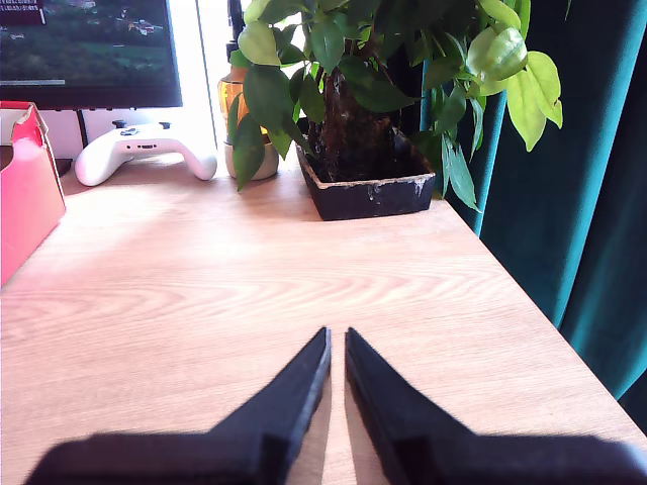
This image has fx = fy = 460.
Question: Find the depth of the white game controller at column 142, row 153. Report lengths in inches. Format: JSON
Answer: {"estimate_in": 21.5}

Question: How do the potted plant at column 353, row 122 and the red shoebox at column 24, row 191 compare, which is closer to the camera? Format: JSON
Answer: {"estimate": "red shoebox"}

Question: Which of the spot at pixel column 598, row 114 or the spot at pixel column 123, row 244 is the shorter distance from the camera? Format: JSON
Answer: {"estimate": "spot at pixel column 123, row 244"}

